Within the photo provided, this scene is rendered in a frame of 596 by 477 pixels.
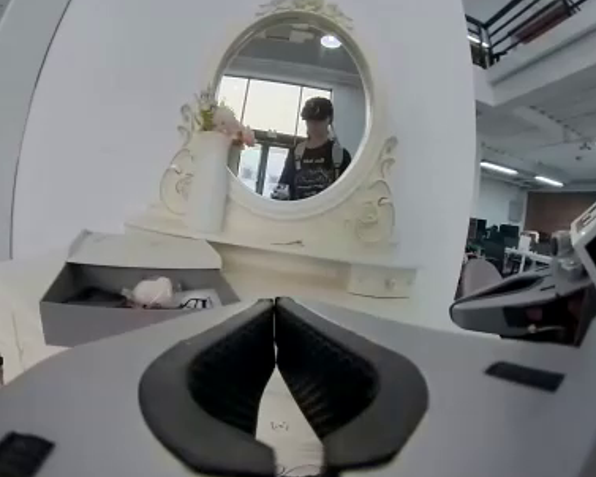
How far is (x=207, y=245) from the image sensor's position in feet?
1.462

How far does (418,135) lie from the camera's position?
64.3 cm

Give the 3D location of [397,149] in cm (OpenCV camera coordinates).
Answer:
(29.6, -25.0, 63.9)

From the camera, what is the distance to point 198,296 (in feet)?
1.181

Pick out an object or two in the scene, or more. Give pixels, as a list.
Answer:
- box (106, 305)

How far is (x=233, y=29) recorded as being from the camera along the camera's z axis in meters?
0.512

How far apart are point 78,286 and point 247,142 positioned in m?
0.515

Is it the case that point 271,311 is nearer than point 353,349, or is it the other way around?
point 353,349

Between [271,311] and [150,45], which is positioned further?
[150,45]

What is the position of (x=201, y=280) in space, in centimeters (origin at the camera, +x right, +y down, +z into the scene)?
(-15.8, 7.4, 38.1)

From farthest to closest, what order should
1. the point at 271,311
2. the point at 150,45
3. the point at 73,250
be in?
1. the point at 150,45
2. the point at 73,250
3. the point at 271,311

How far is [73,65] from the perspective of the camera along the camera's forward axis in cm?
49.8

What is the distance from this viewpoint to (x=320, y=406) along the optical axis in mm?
90

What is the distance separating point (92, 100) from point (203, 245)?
26.86 inches

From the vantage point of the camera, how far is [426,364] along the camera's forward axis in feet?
0.217

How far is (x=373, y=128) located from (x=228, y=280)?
554 millimetres

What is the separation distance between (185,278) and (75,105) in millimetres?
793

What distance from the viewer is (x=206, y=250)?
420mm
